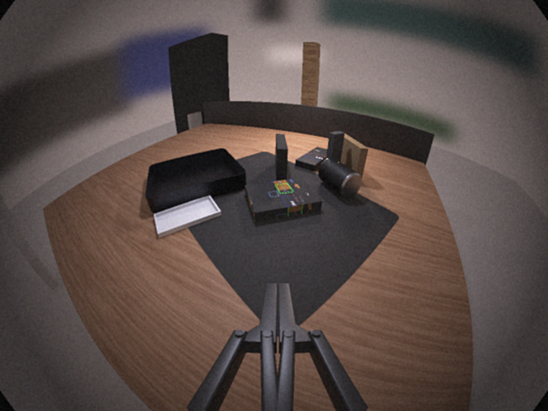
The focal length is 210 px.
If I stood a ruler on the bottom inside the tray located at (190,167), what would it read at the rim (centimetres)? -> 5
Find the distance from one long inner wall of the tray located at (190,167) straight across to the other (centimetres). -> 23
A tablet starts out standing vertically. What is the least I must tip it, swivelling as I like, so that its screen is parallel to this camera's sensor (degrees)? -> 35
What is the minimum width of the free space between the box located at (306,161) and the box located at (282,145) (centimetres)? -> 4
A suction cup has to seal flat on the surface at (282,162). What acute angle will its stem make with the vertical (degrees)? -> 90
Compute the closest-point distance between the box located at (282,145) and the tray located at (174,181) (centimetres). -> 8
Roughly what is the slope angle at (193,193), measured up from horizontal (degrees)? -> 90
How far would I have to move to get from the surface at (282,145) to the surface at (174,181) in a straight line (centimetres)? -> 35
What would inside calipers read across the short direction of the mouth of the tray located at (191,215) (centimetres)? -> 7
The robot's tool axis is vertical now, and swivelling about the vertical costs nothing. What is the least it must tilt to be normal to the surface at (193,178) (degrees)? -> 0
